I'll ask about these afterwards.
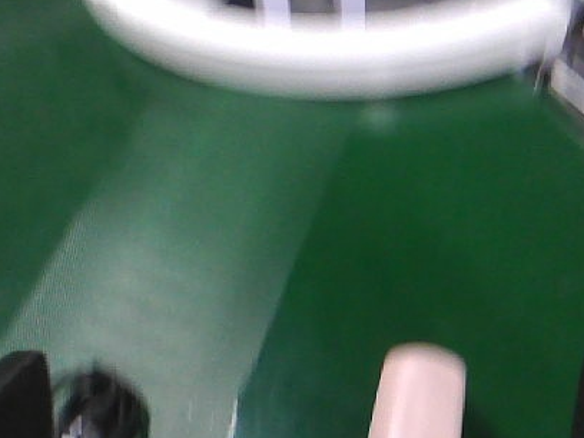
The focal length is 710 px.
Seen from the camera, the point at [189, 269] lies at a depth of 43.6 centimetres.
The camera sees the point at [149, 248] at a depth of 44.8 centimetres.
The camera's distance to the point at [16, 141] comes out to 52.9 centimetres.
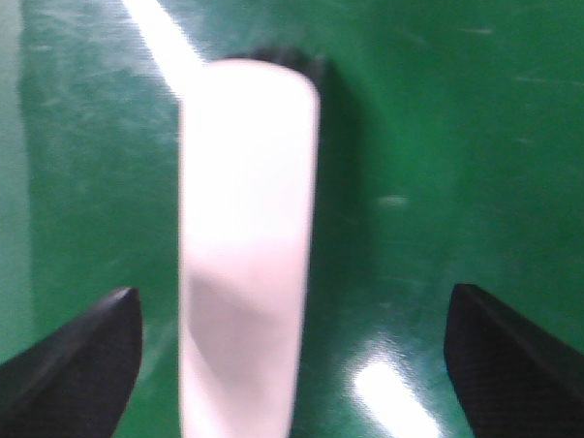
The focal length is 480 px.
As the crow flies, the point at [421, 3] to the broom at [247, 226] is 10.5 centimetres.
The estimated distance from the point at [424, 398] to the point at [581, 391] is 15.7 centimetres.
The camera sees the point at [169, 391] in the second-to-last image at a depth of 38.8 centimetres.
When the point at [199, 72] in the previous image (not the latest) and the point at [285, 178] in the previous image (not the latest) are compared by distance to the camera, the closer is the point at [285, 178] in the previous image (not the latest).
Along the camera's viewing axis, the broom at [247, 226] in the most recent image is 14.1 centimetres out.
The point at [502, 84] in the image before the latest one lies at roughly 51.1 centimetres from the camera.
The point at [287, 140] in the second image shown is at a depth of 13.2 centimetres.
